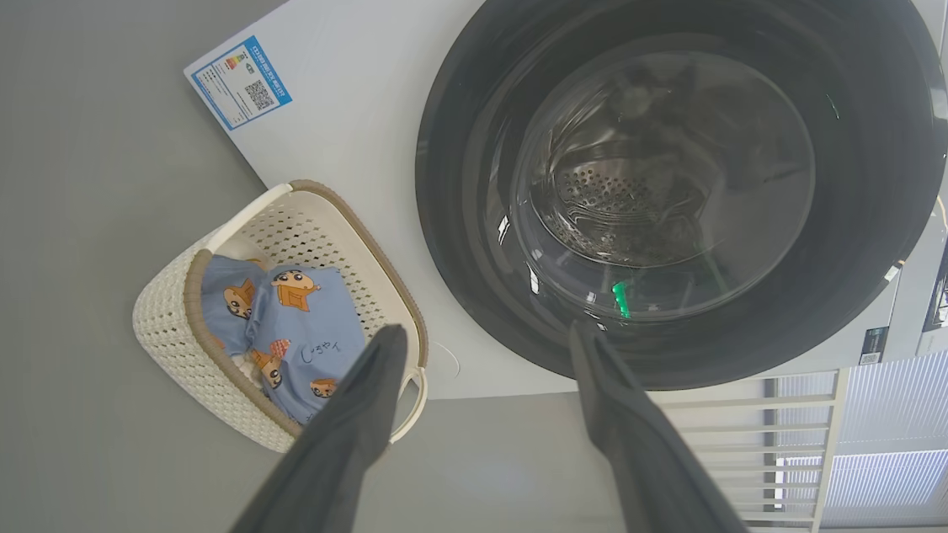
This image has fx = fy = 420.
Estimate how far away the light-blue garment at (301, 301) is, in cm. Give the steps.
Real span ≈ 13.1 cm
Edge pixels: (247, 352), (337, 269)
Apparent span = √((337 - 247)² + (352 - 269)²) = 122 px
Distance from the camera = focal length · real span / apparent span = 420 · 13.1 / 122 = 45.1 cm
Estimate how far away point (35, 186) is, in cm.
33.2
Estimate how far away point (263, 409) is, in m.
0.368
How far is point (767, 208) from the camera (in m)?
0.425
